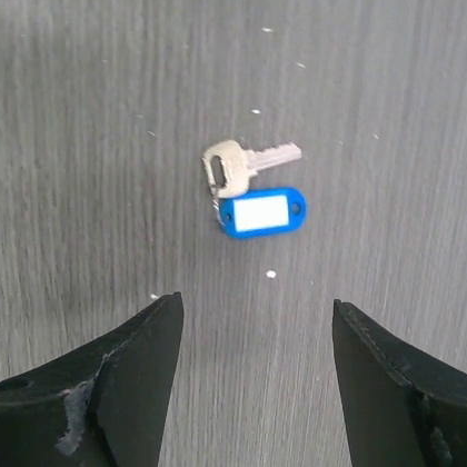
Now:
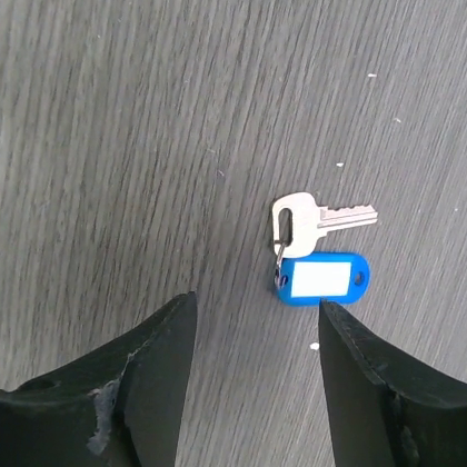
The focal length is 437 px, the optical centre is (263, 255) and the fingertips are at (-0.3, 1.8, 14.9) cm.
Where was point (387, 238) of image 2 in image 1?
[315, 170]
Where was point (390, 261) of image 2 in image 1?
[324, 190]
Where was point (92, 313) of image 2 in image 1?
[68, 266]
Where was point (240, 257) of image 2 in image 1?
[185, 202]
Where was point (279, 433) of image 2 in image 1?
[256, 355]
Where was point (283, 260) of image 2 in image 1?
[222, 201]
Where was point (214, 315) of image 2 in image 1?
[173, 256]
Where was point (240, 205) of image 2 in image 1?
[175, 157]
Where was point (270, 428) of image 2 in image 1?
[247, 351]
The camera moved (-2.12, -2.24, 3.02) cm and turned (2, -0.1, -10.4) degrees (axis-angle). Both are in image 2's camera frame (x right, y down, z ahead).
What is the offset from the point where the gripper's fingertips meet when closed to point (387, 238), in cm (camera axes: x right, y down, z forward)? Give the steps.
In image 1: (315, 170)
Lens distortion: small
Without the rotation = (315, 170) rotated by (-2, 0.1, 10.4) degrees = (329, 196)
Disparity in x = 329 − 387 = -58 px
Pixels from centre = 329 − 263 = 66 px
Depth = (focal length × move right − pixels from centre × move ahead) ÷ disparity = (437 × (-2.12) − 66 × 3.02) ÷ (-58) = (-926.44 − 199.32) ÷ (-58) = -1125.76 ÷ (-58) = 19.4 cm
Right of the camera = (x − centre x) × depth ÷ focal length = (387 − 263) × 19.4 ÷ 437 = 5.5 cm
Down from the camera = (y − centre y) × depth ÷ focal length = (238 − 255) × 19.4 ÷ 437 = -0.8 cm
Offset = (right, down, depth) − fingertips = (5.5, -0.8, 19.4) − (-0.3, 1.8, 14.9) = (5.8, -2.6, 4.5) cm
Is that point where the fingertips would close? no
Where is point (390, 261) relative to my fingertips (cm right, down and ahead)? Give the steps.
In image 1: (324, 190)
Lens distortion: small
Without the rotation = (324, 190) rotated by (-2, 0.1, 10.4) degrees = (334, 217)
Disparity in x = 334 − 390 = -56 px
Pixels from centre = 334 − 263 = 71 px
Depth = (focal length × move right − pixels from centre × move ahead) ÷ disparity = (437 × (-2.12) − 71 × 3.02) ÷ (-56) = (-926.44 − 214.42) ÷ (-56) = -1140.86 ÷ (-56) = 20.4 cm
Right of the camera = (x − centre x) × depth ÷ focal length = (390 − 263) × 20.4 ÷ 437 = 5.9 cm
Down from the camera = (y − centre y) × depth ÷ focal length = (261 − 255) × 20.4 ÷ 437 = 0.3 cm
Offset = (right, down, depth) − fingertips = (5.9, 0.3, 20.4) − (-0.3, 1.8, 14.9) = (6.2, -1.5, 5.5) cm
Is that point where the fingertips would close? no
